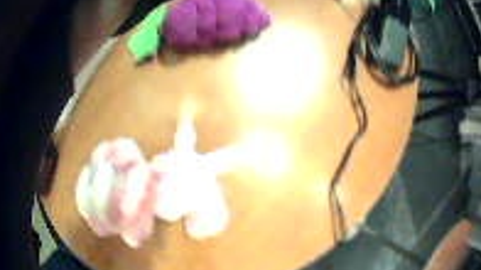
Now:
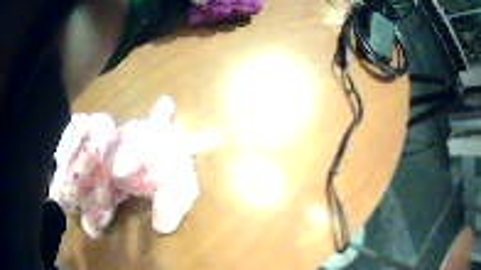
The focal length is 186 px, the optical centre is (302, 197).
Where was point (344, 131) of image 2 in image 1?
[349, 141]
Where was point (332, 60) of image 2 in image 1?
[341, 72]
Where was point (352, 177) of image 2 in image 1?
[353, 182]
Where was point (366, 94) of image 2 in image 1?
[373, 103]
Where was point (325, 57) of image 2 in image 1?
[333, 70]
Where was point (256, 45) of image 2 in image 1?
[266, 62]
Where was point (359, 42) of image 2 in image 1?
[369, 52]
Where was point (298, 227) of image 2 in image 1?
[301, 225]
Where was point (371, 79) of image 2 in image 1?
[379, 87]
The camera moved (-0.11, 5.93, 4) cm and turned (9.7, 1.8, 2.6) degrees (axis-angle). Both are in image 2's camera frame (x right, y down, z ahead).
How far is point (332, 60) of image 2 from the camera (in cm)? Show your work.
Match in image 1: (341, 72)
Lens distortion: too large to triangulate
Estimated depth ≈ 24.9 cm
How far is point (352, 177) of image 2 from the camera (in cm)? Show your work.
Match in image 1: (353, 182)
Lens distortion: small
Without the rotation = (353, 182) rotated by (-9.7, -1.8, -2.6) degrees = (347, 211)
Disparity in y = 211 - 177 = 34 px
Pixels from centre = 211 - 197 = 14 px
Depth = (focal length · move down - pixels from centre · move ahead) / disparity = (186 · 5.93 - 14 · 4) / 34 = (1102.98 - 56) / 34 = 1046.98 / 34 = 30.8 cm
